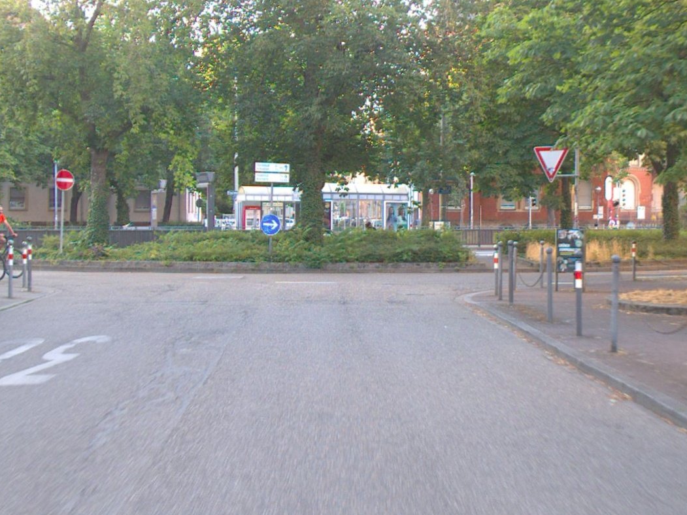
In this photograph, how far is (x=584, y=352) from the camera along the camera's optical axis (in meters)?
11.5

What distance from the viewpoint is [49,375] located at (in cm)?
1040

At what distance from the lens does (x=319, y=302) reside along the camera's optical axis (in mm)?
18327

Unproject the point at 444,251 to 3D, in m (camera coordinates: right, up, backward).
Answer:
(3.03, 0.18, -31.57)

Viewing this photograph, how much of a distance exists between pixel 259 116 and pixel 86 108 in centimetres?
549

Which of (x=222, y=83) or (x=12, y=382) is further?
(x=222, y=83)

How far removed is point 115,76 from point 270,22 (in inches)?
211

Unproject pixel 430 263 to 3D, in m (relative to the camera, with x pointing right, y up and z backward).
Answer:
(2.58, -0.16, -31.24)

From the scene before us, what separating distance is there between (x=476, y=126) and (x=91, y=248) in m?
12.8

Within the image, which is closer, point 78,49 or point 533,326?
point 533,326

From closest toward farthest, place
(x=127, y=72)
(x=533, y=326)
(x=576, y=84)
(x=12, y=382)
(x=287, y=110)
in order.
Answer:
(x=12, y=382), (x=533, y=326), (x=576, y=84), (x=127, y=72), (x=287, y=110)

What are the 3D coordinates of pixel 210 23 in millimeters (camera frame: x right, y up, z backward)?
(-4291, 7206, -34223)

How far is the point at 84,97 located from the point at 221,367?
2491 centimetres

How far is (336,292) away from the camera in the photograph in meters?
20.9

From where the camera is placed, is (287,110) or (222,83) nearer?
(287,110)

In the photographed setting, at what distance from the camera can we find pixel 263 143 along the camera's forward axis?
34.1 meters

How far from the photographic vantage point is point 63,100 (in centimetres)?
3470

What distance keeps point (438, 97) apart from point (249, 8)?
6.52 meters

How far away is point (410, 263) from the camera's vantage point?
1227 inches

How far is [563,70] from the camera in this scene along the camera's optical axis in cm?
1862

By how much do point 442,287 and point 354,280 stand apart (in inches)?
115

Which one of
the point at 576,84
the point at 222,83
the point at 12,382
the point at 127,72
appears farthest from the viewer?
the point at 222,83

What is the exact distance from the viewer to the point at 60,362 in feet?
37.2
